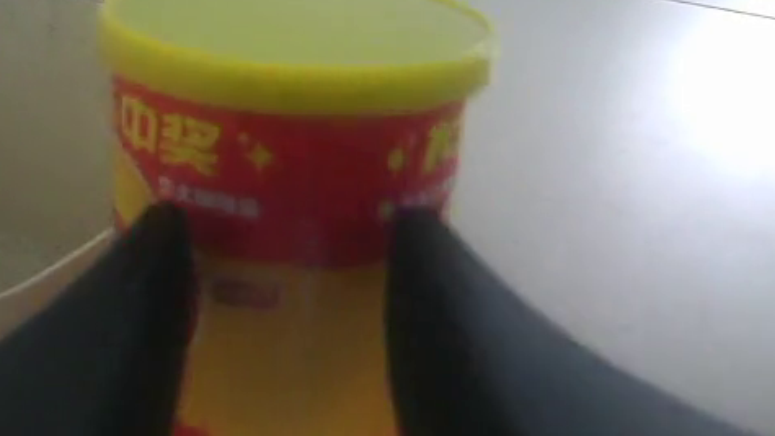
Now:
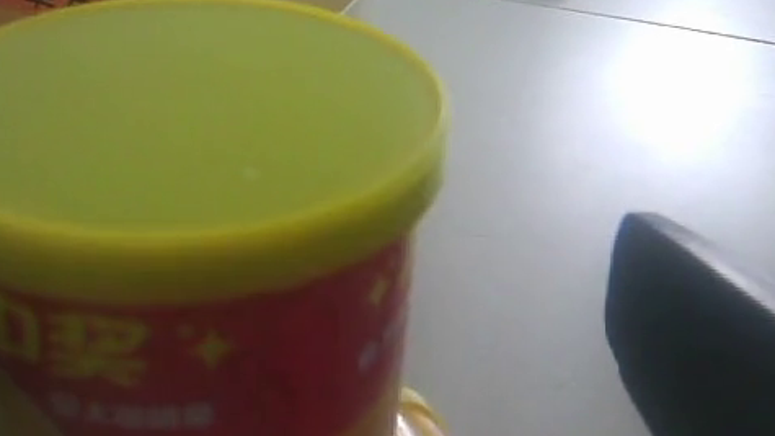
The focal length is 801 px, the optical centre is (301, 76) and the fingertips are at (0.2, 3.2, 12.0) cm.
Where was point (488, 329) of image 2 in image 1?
[556, 277]
